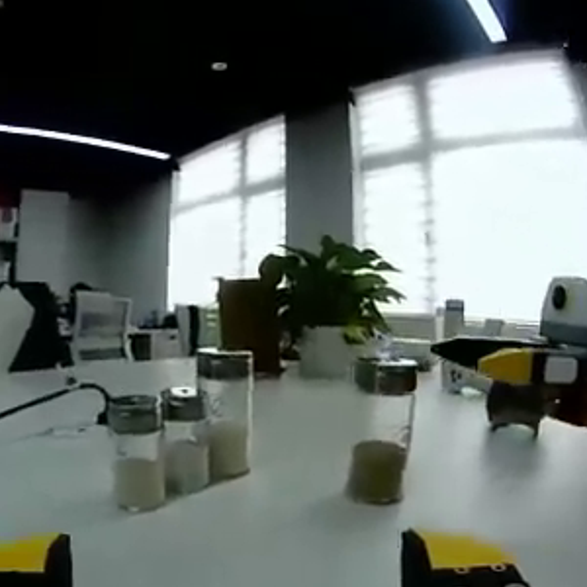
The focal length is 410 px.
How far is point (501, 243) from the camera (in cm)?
203.0
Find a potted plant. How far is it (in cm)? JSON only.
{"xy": [333, 290], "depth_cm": 101.8}
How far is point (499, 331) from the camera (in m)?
1.022
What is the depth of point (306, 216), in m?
3.085
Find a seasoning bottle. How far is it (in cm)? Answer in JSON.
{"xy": [386, 384], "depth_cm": 31.8}
